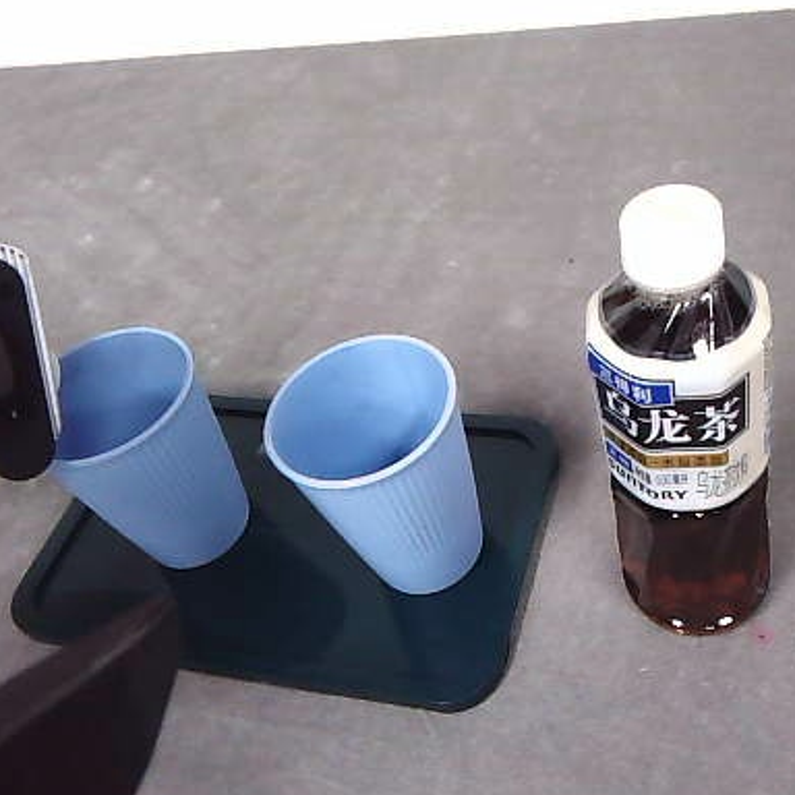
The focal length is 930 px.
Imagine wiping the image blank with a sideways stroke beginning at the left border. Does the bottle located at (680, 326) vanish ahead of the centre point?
no
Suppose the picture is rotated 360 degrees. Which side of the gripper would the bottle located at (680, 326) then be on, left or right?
right
